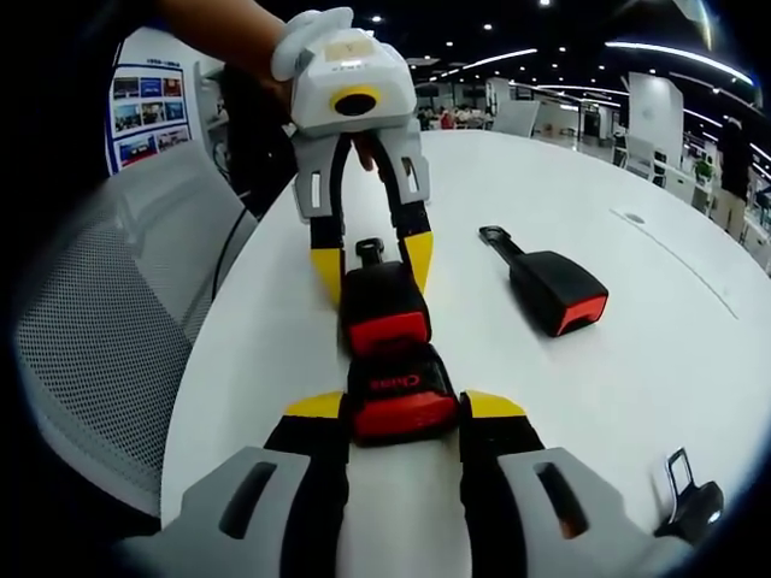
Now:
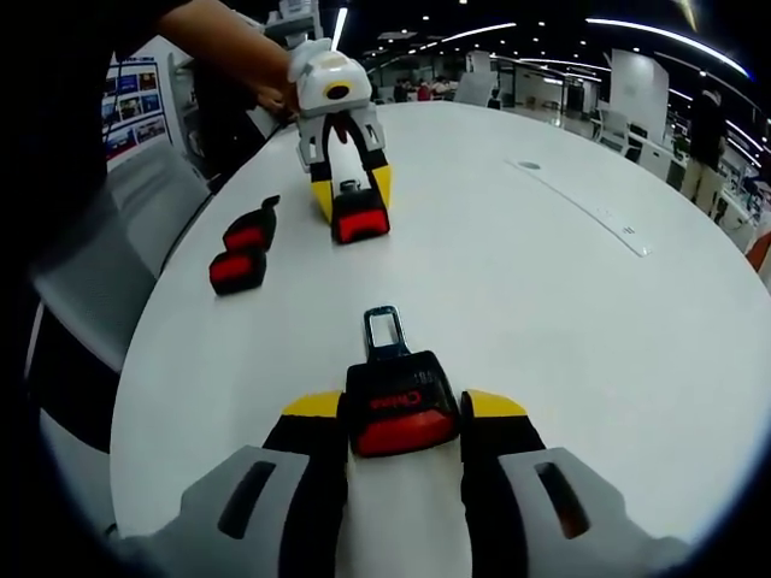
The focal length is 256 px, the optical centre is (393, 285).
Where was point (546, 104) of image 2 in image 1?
[563, 131]
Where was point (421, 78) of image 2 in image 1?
[441, 106]
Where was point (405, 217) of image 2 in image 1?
hidden
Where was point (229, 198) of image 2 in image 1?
[287, 229]
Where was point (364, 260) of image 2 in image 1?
[593, 366]
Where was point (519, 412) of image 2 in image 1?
on the gripper
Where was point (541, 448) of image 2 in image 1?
on the gripper
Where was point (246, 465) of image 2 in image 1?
on the gripper
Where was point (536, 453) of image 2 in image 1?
on the gripper
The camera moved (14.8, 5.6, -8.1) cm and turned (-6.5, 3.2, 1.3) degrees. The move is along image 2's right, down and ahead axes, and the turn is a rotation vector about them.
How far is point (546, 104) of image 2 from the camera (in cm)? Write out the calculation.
In image 1: (563, 131)
Lens distortion: too large to triangulate
Estimated depth ≈ 407.6 cm
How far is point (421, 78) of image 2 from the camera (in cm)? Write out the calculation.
In image 1: (441, 106)
Lens distortion: too large to triangulate
Estimated depth ≈ 489.6 cm
